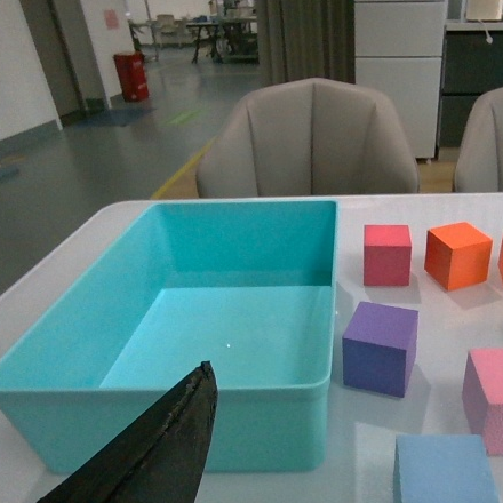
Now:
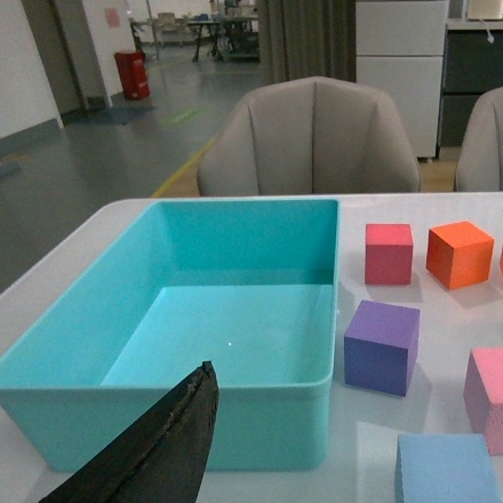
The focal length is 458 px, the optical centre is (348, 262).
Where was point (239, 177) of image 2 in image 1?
[238, 179]
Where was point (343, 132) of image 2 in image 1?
[342, 133]
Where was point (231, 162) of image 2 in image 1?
[230, 164]
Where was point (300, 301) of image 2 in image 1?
[298, 302]
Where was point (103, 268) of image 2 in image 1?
[102, 270]
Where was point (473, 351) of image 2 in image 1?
[471, 352]
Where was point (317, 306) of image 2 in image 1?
[315, 308]
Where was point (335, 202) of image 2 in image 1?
[333, 204]
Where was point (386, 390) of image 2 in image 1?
[385, 391]
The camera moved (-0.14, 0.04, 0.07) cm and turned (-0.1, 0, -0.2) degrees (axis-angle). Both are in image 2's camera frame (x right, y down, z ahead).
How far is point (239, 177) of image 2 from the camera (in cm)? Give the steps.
In image 1: (238, 179)
Lens distortion: small
Corrected for the turn = (238, 179) rotated by (0.1, 0, 0.2) degrees = (238, 178)
Shift in x = 238 - 239 = -1 px, too small to triangulate
Depth by eye: about 99.2 cm
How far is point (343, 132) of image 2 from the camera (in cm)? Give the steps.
In image 1: (342, 133)
Lens distortion: small
Corrected for the turn = (342, 133) rotated by (0.1, 0, 0.2) degrees = (342, 132)
Shift in x = 342 - 343 = -1 px, too small to triangulate
Depth by eye: about 101.2 cm
